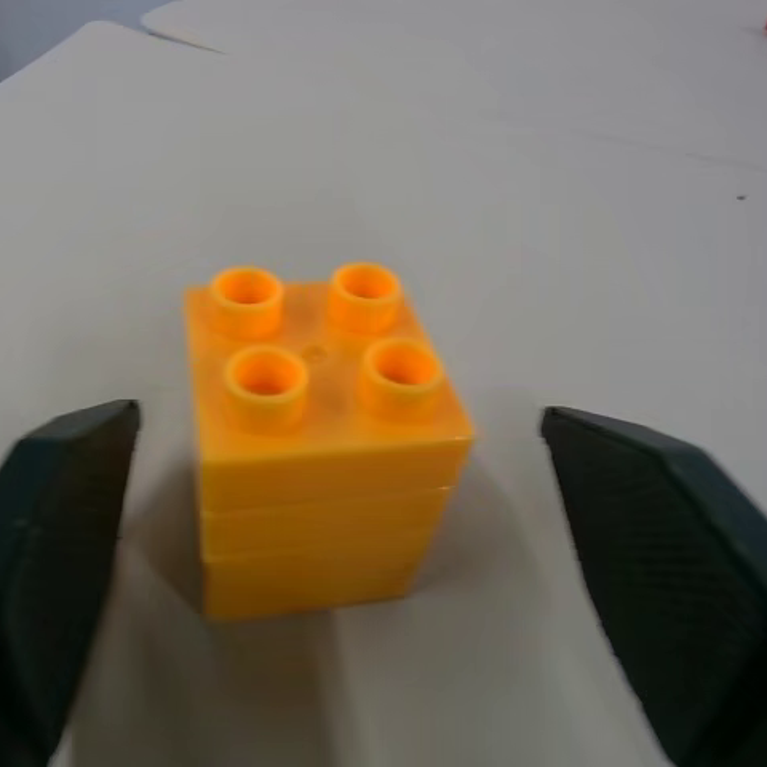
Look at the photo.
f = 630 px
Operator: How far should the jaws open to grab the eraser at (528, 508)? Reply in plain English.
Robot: I can't spot any eraser.
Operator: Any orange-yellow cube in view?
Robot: Yep
